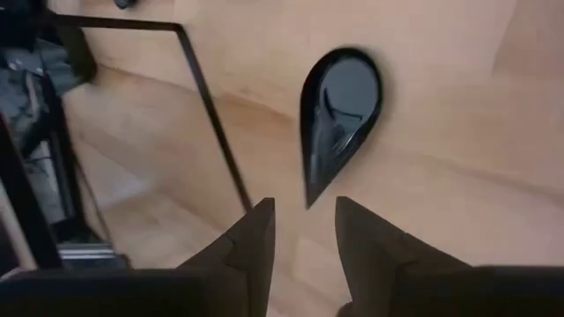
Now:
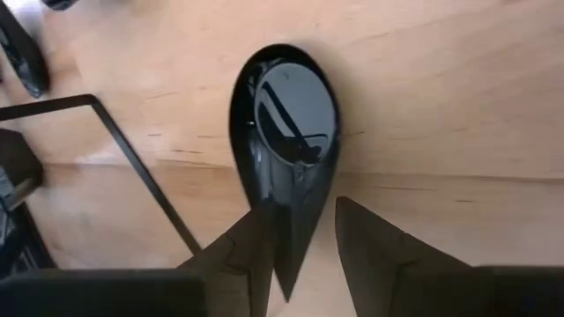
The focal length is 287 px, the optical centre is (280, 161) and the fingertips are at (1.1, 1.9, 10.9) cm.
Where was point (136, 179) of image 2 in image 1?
[197, 102]
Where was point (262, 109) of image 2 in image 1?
[326, 90]
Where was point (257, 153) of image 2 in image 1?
[317, 118]
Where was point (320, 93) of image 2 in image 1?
[374, 87]
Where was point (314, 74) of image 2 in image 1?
[373, 73]
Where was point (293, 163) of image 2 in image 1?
[337, 128]
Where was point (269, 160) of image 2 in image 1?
[322, 124]
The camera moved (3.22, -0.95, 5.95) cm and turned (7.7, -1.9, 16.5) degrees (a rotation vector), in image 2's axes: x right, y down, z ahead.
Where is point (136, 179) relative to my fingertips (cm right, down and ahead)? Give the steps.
In image 1: (197, 102)
Lens distortion: small
With the camera's turn undone = (197, 102) rotated by (-7.7, 1.9, -16.5) degrees = (201, 165)
Parallax in x = 201 − 136 = 65 px
Pixels from centre = 201 − 280 = -79 px
Depth = (focal length × move right − pixels from centre × move ahead) / parallax = (287 × 3.22 − (-79) × 5.95) / 65 = (924.14 − (-470.05)) / 65 = 1394.19 / 65 = 21.4 cm
Right of the camera = (x − centre x) × depth / focal length = (136 − 280) × 21.4 / 287 = -10.7 cm
Down from the camera = (y − centre y) × depth / focal length = (179 − 161) × 21.4 / 287 = 1.3 cm
Offset = (right, down, depth) − fingertips = (-10.7, 1.3, 21.4) − (1.1, 1.9, 10.9) = (-11.8, -0.6, 10.5) cm
Would the fingertips close on that exact spot? no
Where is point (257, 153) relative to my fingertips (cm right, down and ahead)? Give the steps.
In image 1: (317, 118)
Lens distortion: small
With the camera's turn undone = (317, 118) rotated by (-7.7, 1.9, -16.5) degrees = (318, 146)
Parallax in x = 318 − 257 = 61 px
Pixels from centre = 318 − 280 = 38 px
Depth = (focal length × move right − pixels from centre × move ahead) / parallax = (287 × 3.22 − 38 × 5.95) / 61 = (924.14 − 226.1) / 61 = 698.04 / 61 = 11.4 cm
Right of the camera = (x − centre x) × depth / focal length = (257 − 280) × 11.4 / 287 = -0.9 cm
Down from the camera = (y − centre y) × depth / focal length = (153 − 161) × 11.4 / 287 = -0.3 cm
Offset = (right, down, depth) − fingertips = (-0.9, -0.3, 11.4) − (1.1, 1.9, 10.9) = (-2.0, -2.2, 0.5) cm
Would the fingertips close on that exact spot? no
